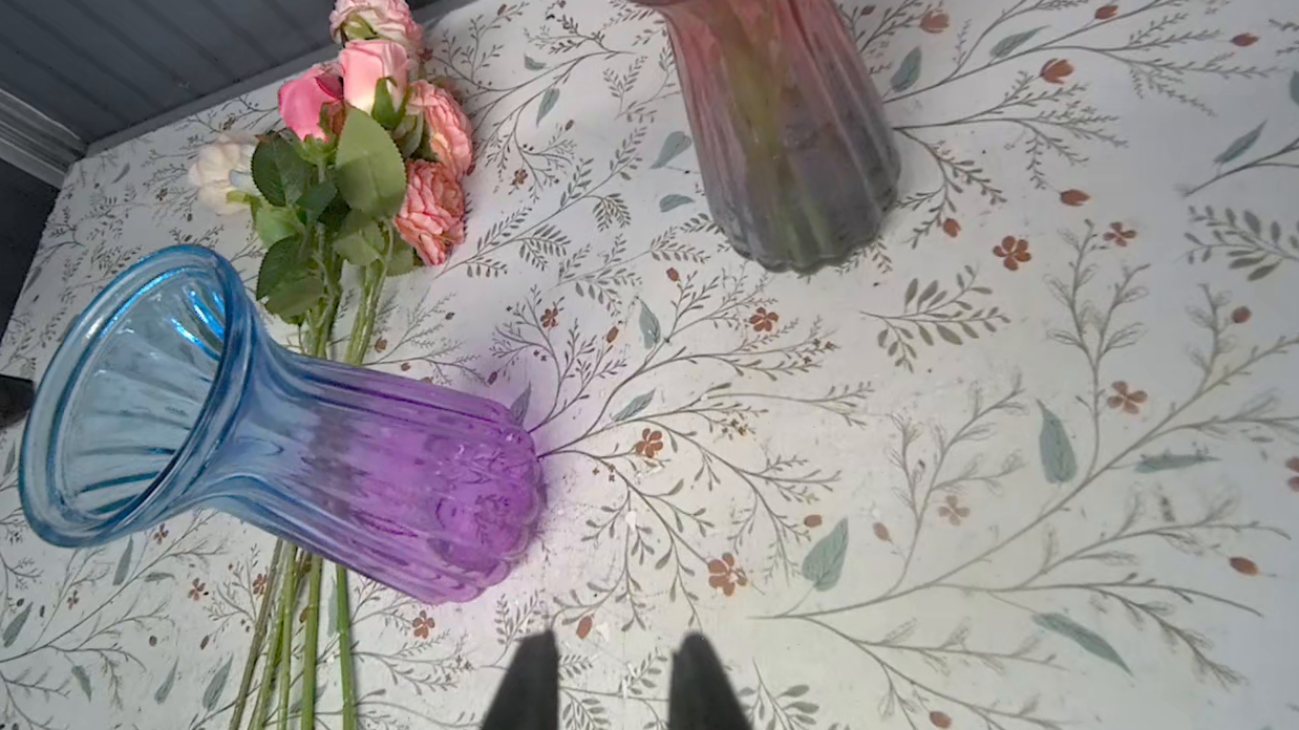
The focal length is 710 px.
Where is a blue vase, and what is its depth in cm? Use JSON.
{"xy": [382, 468], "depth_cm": 30.1}
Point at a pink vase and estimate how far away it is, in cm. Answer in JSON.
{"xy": [794, 149], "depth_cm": 31.0}
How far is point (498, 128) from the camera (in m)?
0.549
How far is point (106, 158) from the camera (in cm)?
78.1
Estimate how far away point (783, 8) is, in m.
0.258
